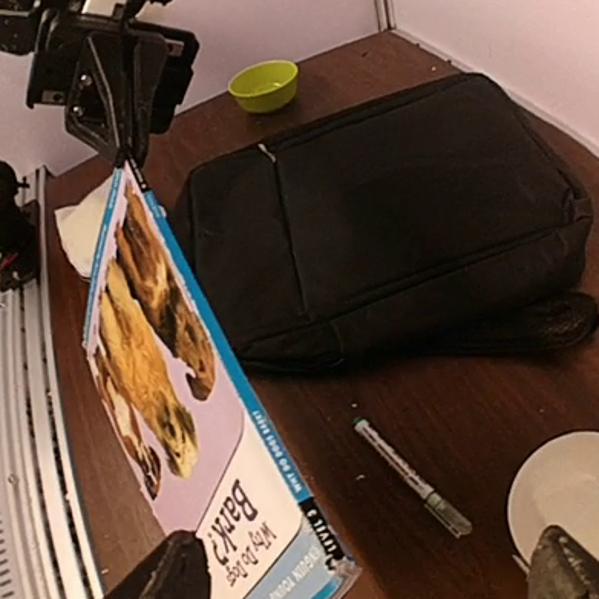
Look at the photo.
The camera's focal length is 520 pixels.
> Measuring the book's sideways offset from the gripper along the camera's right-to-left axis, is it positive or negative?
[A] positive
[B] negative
[A]
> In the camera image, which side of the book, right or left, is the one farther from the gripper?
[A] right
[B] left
[B]
